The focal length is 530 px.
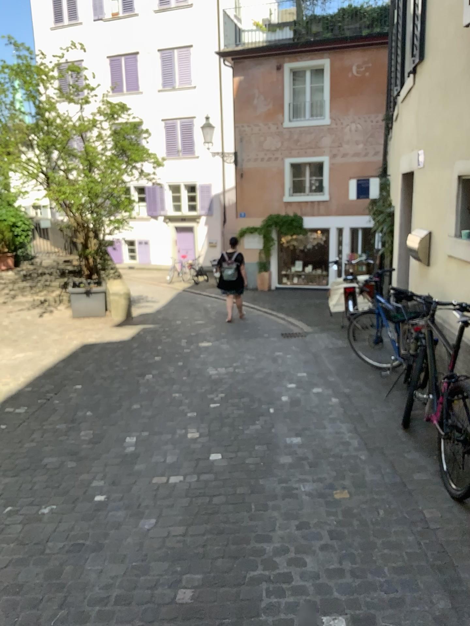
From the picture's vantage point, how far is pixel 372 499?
2998 millimetres

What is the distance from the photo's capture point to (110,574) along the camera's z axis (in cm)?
245

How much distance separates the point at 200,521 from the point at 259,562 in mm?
499

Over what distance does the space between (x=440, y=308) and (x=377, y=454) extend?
154cm

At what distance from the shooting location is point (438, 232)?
464 cm

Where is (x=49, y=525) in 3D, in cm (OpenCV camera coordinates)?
(-103, 118, 290)

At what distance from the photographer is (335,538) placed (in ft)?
8.65

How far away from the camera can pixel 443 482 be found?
3.16 metres

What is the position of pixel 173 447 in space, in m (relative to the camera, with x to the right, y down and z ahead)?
(-0.46, 1.00, 3.88)

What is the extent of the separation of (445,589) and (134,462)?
214 cm

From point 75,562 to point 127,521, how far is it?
1.31 feet

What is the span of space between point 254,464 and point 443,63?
3585 mm

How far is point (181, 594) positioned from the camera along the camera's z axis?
7.50 feet

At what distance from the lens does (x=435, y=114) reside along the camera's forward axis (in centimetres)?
460

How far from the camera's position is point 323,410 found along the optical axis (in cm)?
450

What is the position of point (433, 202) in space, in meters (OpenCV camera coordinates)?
(1.79, -0.98, 4.78)

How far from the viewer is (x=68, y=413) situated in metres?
4.75
